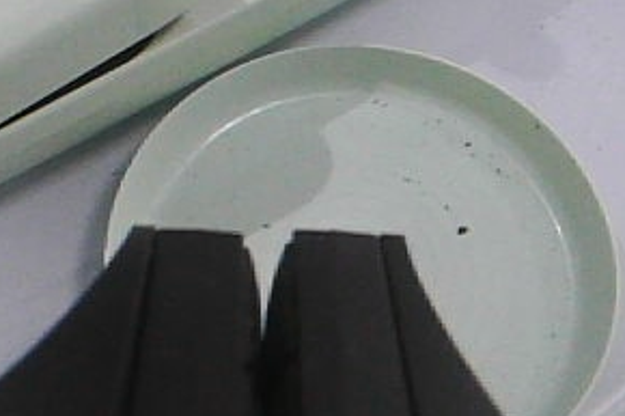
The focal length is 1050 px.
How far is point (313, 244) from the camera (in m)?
0.111
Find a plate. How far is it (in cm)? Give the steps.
Position in the image: (326, 139)
Opposite edges: (173, 110), (612, 310)
Size in the image = sqrt((612 - 173)**2 + (310 - 110)**2) = 482 px
Real size ~ 17.9 cm
Distance = focal length * real size / size in the image = 1050 * 17.9 / 482 = 39.0 cm
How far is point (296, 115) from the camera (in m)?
0.437
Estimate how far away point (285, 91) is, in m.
0.440
